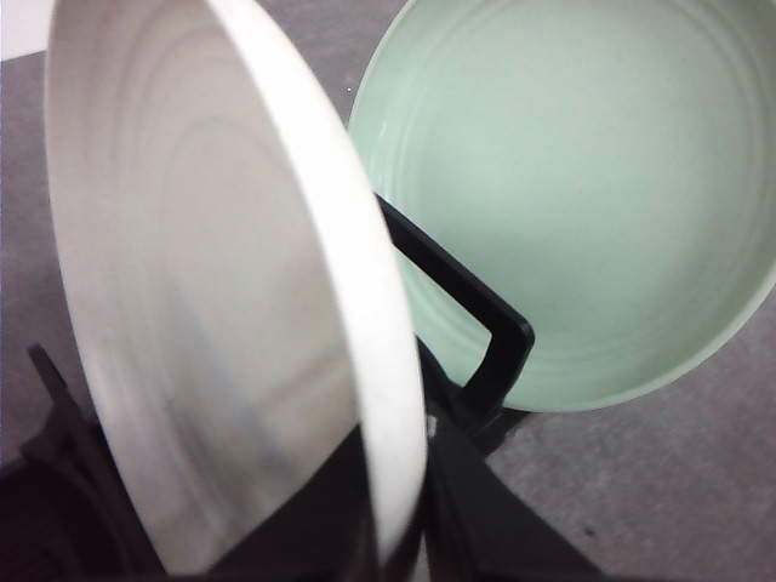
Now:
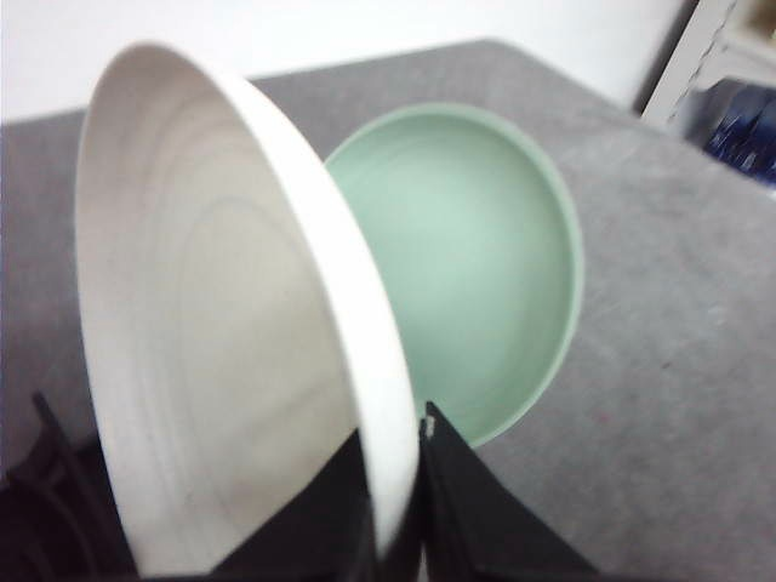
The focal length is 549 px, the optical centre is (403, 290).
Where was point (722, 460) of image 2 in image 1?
out of view
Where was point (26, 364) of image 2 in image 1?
[41, 318]
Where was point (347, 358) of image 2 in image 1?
moved
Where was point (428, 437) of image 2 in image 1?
on the gripper
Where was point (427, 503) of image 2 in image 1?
on the gripper
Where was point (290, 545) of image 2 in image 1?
on the gripper
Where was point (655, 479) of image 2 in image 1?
out of view
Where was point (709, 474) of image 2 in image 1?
out of view
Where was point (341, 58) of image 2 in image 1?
out of view
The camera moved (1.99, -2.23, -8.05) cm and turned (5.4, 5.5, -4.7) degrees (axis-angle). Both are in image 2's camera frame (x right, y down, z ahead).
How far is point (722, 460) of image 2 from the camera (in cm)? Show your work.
Match in image 1: out of view, so can't triangulate
Depth by eye ≈ 39.5 cm
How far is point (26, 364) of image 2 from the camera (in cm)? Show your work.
Match in image 1: (41, 318)
Lens distortion: small
Corrected for the turn = (41, 318) rotated by (-5.4, -5.5, 4.7) degrees = (-46, 340)
Parallax in x = -46 − 26 = -72 px
Pixels from centre = -46 − 403 = -449 px
Depth = (focal length × move right − pixels from centre × move ahead) ÷ parallax = (549 × 1.99 − (-449) × (-8.05)) ÷ (-72) = (1092.51 − 3614.45) ÷ (-72) = -2521.94 ÷ (-72) = 35.0 cm
